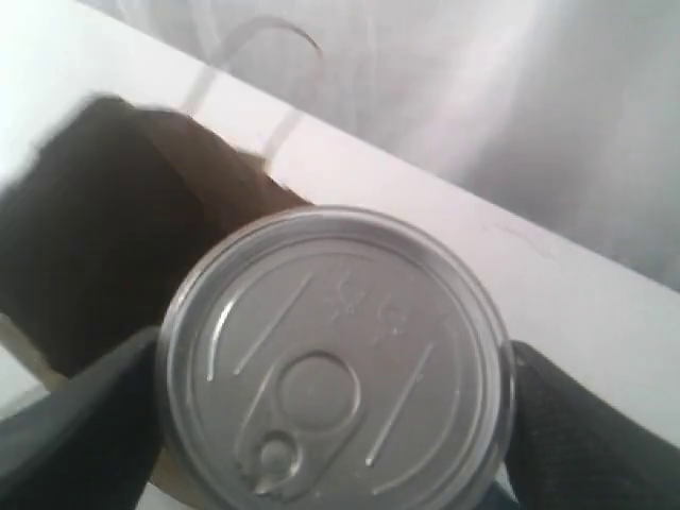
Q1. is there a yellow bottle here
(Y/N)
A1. N.

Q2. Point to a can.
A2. x=335, y=356

